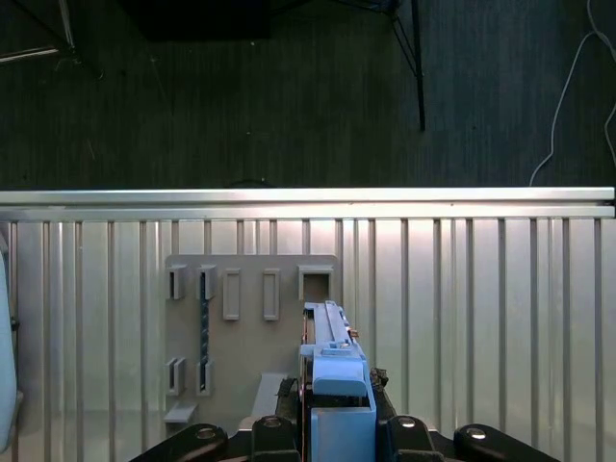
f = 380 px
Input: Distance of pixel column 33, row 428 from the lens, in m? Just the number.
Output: 0.460
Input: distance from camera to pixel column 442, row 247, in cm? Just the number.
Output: 46.2
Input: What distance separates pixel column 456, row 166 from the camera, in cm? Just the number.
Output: 127.6
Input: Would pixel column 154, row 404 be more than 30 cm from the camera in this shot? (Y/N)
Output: Y.
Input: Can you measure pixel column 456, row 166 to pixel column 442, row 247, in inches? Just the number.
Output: 36.0
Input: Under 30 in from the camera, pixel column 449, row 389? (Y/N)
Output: Y.
